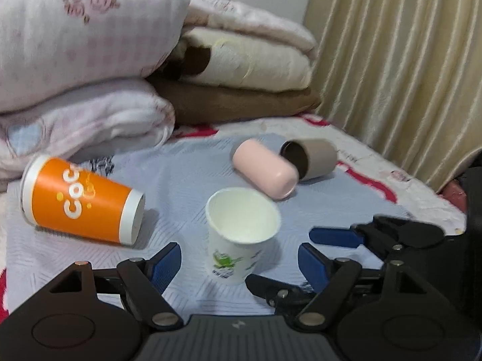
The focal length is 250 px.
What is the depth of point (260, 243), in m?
0.201
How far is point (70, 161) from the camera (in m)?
0.331
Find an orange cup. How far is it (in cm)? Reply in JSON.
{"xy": [63, 197], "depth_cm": 20.7}
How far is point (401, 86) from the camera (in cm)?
86.1
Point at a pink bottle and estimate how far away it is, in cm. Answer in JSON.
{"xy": [266, 169], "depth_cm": 37.9}
